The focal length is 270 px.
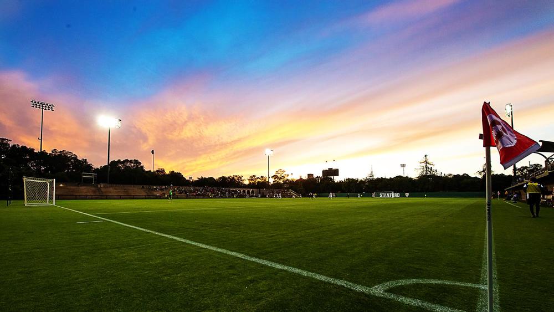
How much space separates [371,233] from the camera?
25.7 feet

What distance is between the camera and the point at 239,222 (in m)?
10.6

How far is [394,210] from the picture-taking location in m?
17.0

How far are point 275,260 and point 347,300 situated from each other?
1922 millimetres

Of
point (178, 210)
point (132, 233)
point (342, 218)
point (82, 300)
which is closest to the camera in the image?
point (82, 300)

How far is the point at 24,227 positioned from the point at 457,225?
1488cm

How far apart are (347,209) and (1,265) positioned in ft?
57.9

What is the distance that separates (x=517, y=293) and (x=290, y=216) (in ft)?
34.1

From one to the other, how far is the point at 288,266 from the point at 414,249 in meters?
3.03

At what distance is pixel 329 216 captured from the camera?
43.5 feet

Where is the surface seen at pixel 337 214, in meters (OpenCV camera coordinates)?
(3.19, 3.09, 14.23)

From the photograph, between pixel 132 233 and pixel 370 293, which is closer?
pixel 370 293

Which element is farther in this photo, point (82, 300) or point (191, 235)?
point (191, 235)

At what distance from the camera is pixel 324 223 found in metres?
10.3

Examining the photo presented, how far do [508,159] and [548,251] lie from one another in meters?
4.80

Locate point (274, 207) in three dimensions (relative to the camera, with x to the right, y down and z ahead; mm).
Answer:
(-199, 4110, 21594)

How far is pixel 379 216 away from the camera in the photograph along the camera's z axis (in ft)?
42.4

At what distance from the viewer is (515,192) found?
47.8 metres

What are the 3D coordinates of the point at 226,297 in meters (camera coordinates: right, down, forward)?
(-0.56, 1.59, 3.04)

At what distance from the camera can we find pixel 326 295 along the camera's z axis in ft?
10.2

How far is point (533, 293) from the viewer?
3.24 meters

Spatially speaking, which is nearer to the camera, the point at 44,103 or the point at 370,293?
the point at 370,293

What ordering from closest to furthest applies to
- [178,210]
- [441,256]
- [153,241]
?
1. [441,256]
2. [153,241]
3. [178,210]
